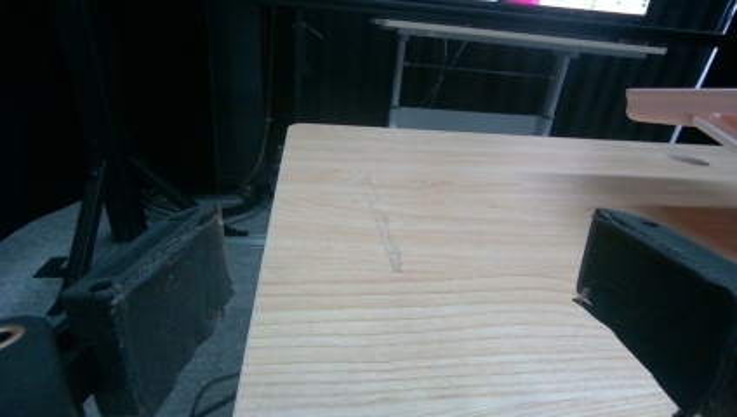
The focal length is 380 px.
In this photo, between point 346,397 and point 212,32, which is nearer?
point 346,397

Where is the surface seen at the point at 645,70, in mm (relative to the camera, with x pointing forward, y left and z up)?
(1352, -1001, 501)

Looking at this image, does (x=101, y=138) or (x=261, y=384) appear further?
(x=101, y=138)

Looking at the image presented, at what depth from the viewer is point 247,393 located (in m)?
0.157

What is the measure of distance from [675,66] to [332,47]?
1230 millimetres

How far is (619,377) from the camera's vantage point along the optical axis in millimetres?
176

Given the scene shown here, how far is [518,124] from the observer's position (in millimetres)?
1333

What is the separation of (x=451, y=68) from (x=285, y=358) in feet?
4.123

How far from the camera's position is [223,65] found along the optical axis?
1167mm

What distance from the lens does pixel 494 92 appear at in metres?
1.320

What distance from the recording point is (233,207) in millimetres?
1343

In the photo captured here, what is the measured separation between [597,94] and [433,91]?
0.621 m

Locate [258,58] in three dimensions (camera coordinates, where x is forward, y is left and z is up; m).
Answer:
(1.166, 0.343, 0.468)

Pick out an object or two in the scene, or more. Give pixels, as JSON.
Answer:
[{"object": "wooden table", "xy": [452, 216]}]

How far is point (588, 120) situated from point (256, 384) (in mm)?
1590

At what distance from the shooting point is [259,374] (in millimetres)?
165

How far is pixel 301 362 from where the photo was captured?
0.173 metres

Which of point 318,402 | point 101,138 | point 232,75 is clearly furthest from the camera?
point 232,75
